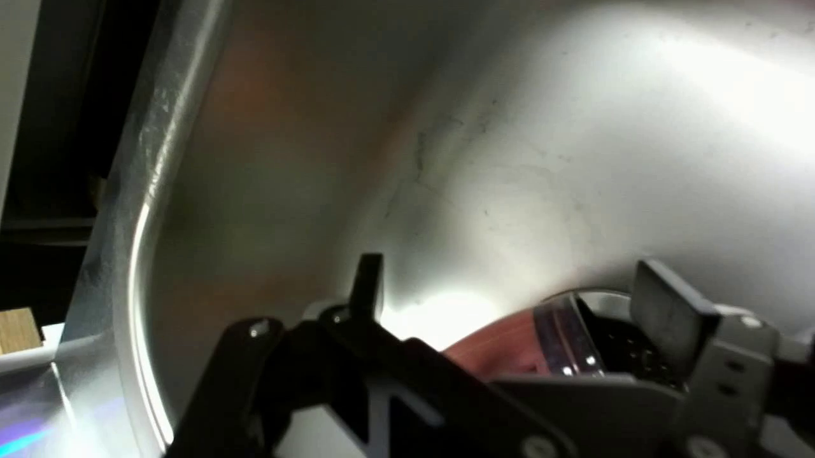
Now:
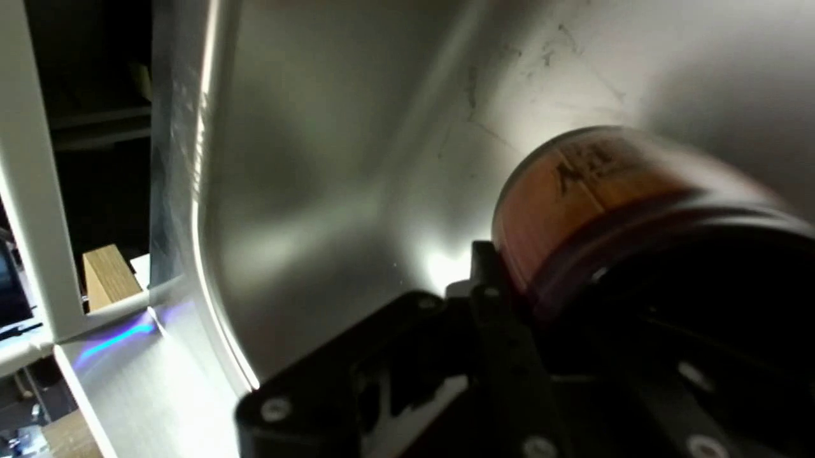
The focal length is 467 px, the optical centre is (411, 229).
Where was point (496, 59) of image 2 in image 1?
[441, 126]
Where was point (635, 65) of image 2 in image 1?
[555, 130]
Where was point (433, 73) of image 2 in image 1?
[386, 136]
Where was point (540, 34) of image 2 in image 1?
[477, 106]
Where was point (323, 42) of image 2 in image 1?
[292, 81]
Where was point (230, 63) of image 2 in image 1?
[208, 74]
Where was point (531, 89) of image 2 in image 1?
[471, 152]
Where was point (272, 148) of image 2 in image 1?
[230, 174]
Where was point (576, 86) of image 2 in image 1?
[508, 149]
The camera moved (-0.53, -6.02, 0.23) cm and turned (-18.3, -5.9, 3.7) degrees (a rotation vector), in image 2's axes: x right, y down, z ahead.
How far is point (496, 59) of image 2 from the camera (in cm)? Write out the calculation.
Match in image 1: (441, 126)
Lens distortion: small
Without the rotation = (441, 126) rotated by (18.3, 5.9, -3.7) degrees = (485, -55)
Parallax in y = -55 − 59 = -114 px
Pixels from centre = -55 − 229 = -284 px
Depth = (focal length × move down − pixels from centre × move ahead) ÷ parallax = (467 × (-6.02) − (-284) × 0.23) ÷ (-114) = (-2811.34 − (-65.32)) ÷ (-114) = -2746.02 ÷ (-114) = 24.1 cm
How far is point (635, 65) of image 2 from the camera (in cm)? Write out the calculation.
Match in image 1: (555, 130)
Lens distortion: small
Without the rotation = (555, 130) rotated by (18.3, 5.9, -3.7) degrees = (621, -65)
Parallax in y = -65 − 65 = -130 px
Pixels from centre = -65 − 229 = -294 px
Depth = (focal length × move down − pixels from centre × move ahead) ÷ parallax = (467 × (-6.02) − (-294) × 0.23) ÷ (-130) = (-2811.34 − (-67.62)) ÷ (-130) = -2743.72 ÷ (-130) = 21.1 cm
